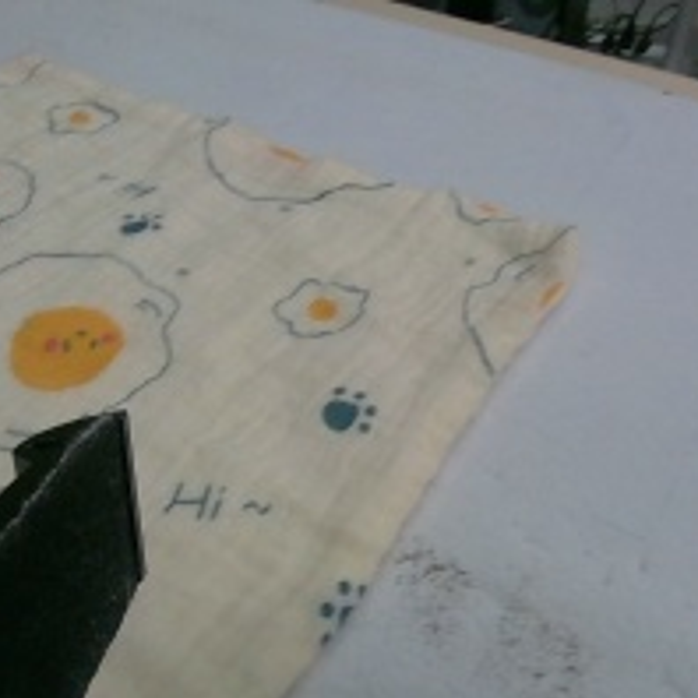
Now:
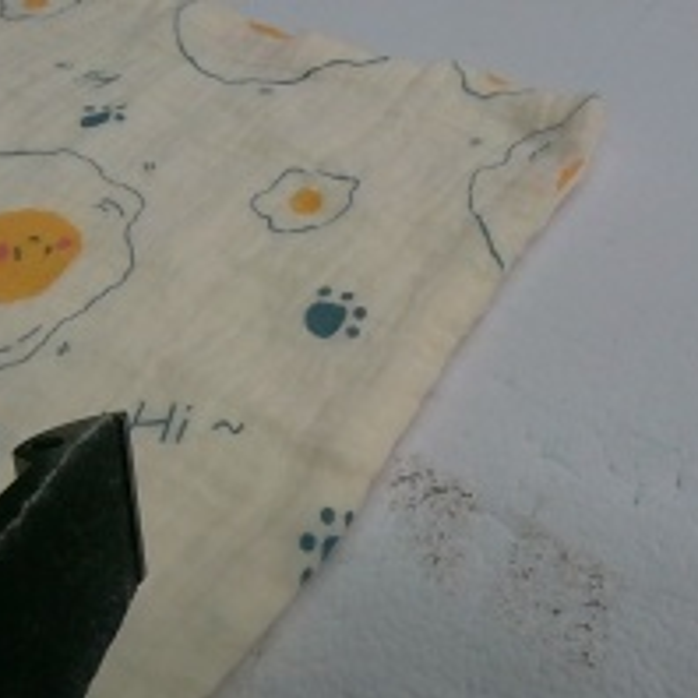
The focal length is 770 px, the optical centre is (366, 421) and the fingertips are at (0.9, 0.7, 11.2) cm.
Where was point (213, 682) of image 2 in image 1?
out of view
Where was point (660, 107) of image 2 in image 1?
[628, 238]
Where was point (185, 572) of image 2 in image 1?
[221, 634]
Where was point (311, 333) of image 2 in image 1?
[328, 427]
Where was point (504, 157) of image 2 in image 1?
[494, 277]
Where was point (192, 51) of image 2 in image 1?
[220, 169]
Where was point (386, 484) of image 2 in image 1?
[393, 562]
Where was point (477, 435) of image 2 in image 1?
[471, 521]
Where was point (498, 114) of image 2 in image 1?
[489, 238]
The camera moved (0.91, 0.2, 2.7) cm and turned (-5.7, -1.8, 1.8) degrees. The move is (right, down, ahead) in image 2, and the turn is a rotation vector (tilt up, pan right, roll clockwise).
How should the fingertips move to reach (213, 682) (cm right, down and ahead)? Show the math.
In image 1: out of view, so can't triangulate
Estimated depth ~ 13.5 cm
Right of the camera = (x - centre x) * depth / focal length = (213 - 366) * 13.5 / 770 = -2.7 cm
Down from the camera = (y - centre y) * depth / focal length = (682 - 421) * 13.5 / 770 = 4.6 cm
Offset = (right, down, depth) - fingertips = (-2.7, 4.6, 13.5) - (0.9, 0.7, 11.2) = (-3.6, 3.9, 2.3) cm
Would closing now pinch that exact spot? no
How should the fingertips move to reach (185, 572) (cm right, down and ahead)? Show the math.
In image 1: (221, 634)
Lens distortion: small
With the camera's turn undone = (221, 634) rotated by (5.7, 1.8, -1.8) degrees = (254, 557)
Parallax in x = 254 - 185 = 69 px
Pixels from centre = 254 - 366 = -112 px
Depth = (focal length * move right - pixels from centre * move ahead) / parallax = (770 * 0.91 - (-112) * 2.7) / 69 = (700.7 - (-302.4)) / 69 = 1003.1 / 69 = 14.5 cm
Right of the camera = (x - centre x) * depth / focal length = (185 - 366) * 14.5 / 770 = -3.4 cm
Down from the camera = (y - centre y) * depth / focal length = (572 - 421) * 14.5 / 770 = 2.8 cm
Offset = (right, down, depth) - fingertips = (-3.4, 2.8, 14.5) - (0.9, 0.7, 11.2) = (-4.3, 2.1, 3.3) cm
Would closing now pinch that exact spot? no
